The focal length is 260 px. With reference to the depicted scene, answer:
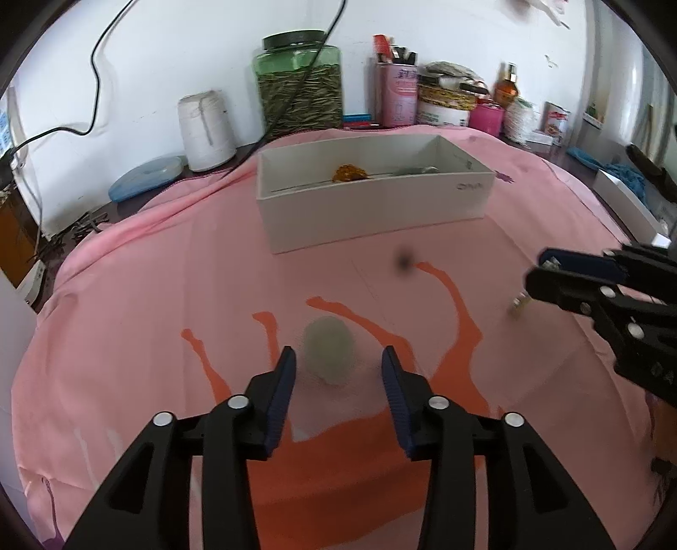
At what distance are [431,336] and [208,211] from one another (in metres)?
0.22

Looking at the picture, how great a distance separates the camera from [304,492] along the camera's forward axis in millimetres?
88

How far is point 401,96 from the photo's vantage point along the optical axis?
313 millimetres

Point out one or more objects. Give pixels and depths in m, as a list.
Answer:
- pink cloth [148, 305]: 0.157 m
- pale green oval stone [329, 356]: 0.132 m
- white open cardboard box [372, 207]: 0.172 m

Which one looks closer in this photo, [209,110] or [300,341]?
[300,341]

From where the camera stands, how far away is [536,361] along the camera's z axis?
0.387 ft

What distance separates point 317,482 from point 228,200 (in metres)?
0.24

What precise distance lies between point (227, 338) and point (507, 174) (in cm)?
35.8

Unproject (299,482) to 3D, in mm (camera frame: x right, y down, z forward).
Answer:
(-18, 86, 91)

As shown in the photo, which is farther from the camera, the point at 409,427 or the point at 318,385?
the point at 318,385

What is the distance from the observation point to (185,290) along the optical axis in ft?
0.54

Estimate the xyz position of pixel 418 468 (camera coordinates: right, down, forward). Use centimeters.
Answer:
(3.5, 8.1, 9.2)

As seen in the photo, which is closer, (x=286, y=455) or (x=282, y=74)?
(x=286, y=455)

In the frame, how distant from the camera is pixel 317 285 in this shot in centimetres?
16.3

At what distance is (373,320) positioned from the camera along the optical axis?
0.14 metres

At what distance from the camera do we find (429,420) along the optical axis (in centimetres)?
7.2

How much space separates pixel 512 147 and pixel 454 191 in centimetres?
26.6

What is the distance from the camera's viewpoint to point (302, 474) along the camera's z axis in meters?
0.09
